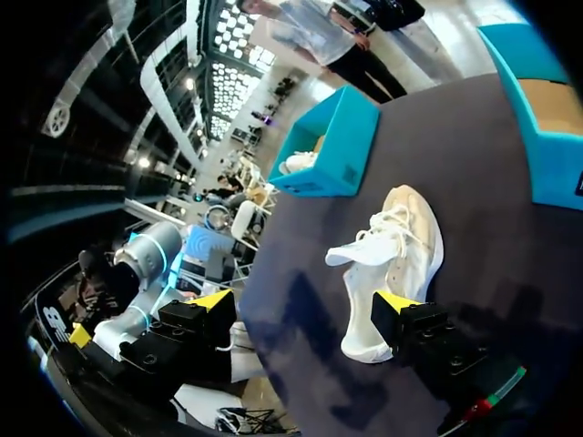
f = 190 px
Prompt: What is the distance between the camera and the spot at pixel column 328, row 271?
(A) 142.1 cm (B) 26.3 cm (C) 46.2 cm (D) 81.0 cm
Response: (C)

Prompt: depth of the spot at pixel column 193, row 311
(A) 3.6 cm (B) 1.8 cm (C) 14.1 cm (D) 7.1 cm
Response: (D)

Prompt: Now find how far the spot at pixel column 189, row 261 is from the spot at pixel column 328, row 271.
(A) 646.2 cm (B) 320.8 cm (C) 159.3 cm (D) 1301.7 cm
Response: (B)

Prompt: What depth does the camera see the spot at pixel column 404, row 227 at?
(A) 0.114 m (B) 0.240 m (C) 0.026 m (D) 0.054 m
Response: (B)

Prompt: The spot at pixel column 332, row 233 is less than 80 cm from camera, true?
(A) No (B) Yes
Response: (B)

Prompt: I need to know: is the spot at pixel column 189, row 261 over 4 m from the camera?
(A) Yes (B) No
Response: (B)

